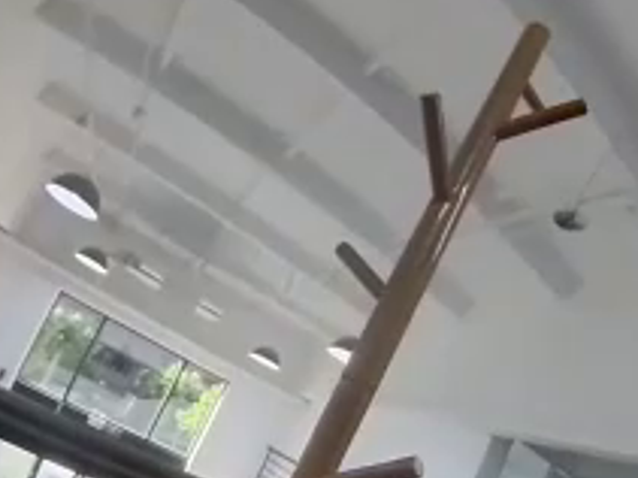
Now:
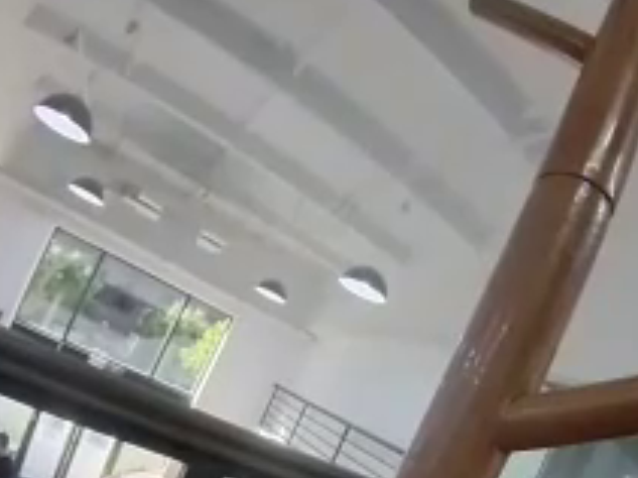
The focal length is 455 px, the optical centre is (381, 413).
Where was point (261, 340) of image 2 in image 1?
[255, 404]
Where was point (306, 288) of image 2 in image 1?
[299, 356]
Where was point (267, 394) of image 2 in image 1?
[261, 457]
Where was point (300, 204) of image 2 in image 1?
[293, 276]
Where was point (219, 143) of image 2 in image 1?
[217, 219]
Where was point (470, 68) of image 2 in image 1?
hidden
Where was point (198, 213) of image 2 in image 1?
[196, 282]
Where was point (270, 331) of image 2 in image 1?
[264, 395]
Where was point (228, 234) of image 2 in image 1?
[225, 303]
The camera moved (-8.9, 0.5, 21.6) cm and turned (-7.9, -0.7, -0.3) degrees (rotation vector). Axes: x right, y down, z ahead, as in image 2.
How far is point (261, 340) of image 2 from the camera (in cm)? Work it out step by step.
In image 1: (255, 404)
Lens distortion: small
With the camera's turn undone = (255, 404) rotated by (7.9, 0.7, 0.3) degrees = (260, 340)
Disparity in x = 260 − 261 = -1 px, too small to triangulate
Estimated depth ≈ 659.6 cm
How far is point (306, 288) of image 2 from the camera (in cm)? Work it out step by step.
In image 1: (299, 356)
Lens distortion: small
With the camera's turn undone = (299, 356) rotated by (7.9, 0.7, 0.3) degrees = (303, 291)
Disparity in x = 303 − 306 = -3 px, too small to triangulate
Estimated depth ≈ 667.5 cm
